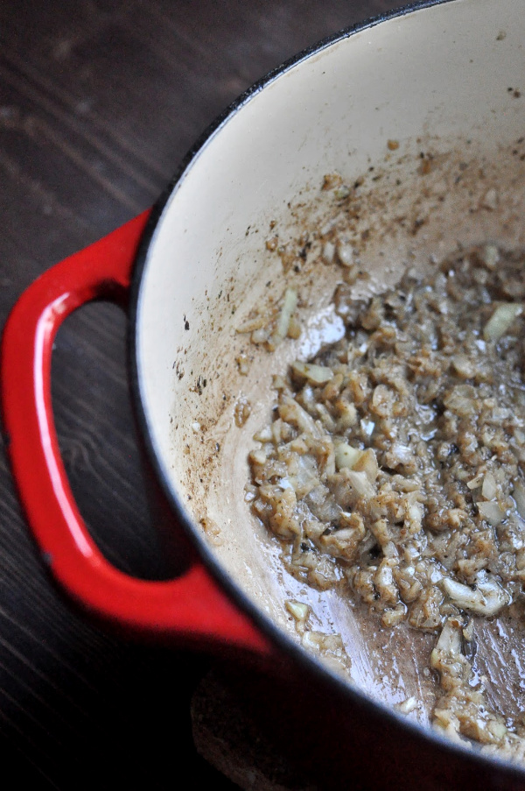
- How far off is pixel 90,660 from the chopped onion located at 478,596? Use a full sentence.
- The distance from the chopped onion located at 478,596 to pixel 90,660 is 12.1 centimetres.
- depth of the chopped onion located at 478,596
Use a full sentence.
- Looking through the camera, the chopped onion located at 478,596 is about 34.6 centimetres away.
- What depth would a depth sensor at the camera report for pixel 90,660? Use a full sentence.
- In camera coordinates, pixel 90,660 has a depth of 36.0 centimetres.
- how far pixel 68,176 from pixel 339,88
Use a full sentence.
- A straight line from pixel 68,176 to pixel 339,88 would be 12.1 centimetres long.
- Looking at this photo, is pixel 339,88 or pixel 178,72 farther from where the picture was taken? Use a full sentence.
- Of the two, pixel 339,88 and pixel 178,72, the farther is pixel 178,72.
